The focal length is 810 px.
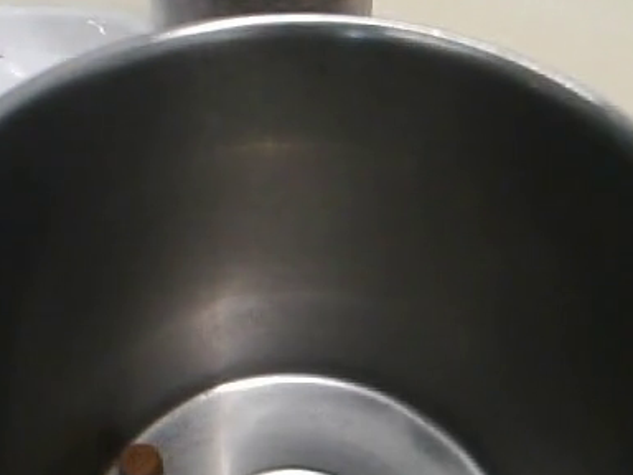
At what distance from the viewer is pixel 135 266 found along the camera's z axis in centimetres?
12.2

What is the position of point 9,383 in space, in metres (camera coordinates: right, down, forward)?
(-0.038, 0.018, 0.102)

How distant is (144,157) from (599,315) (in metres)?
0.07

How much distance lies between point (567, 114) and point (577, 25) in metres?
0.22

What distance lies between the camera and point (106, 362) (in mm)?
122

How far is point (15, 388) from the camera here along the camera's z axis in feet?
0.34

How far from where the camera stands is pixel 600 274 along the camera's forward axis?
10.6 centimetres

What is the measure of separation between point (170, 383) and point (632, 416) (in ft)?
0.23

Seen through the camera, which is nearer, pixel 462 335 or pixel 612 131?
pixel 612 131

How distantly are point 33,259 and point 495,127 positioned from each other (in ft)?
0.21

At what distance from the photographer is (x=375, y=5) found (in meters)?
0.32

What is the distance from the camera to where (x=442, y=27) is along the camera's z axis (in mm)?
304

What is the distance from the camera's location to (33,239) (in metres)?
0.11

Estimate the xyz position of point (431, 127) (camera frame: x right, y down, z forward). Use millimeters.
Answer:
(17, -16, 119)

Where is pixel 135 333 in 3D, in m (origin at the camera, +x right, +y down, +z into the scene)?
(-0.028, 0.015, 0.126)

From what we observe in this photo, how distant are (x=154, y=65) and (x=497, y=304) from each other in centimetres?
6.0

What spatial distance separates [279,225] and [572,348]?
4.7 centimetres

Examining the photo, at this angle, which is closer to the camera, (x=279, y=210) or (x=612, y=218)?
(x=612, y=218)

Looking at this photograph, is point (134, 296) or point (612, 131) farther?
point (134, 296)

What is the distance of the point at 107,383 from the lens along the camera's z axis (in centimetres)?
12.3

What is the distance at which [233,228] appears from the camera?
0.423 ft
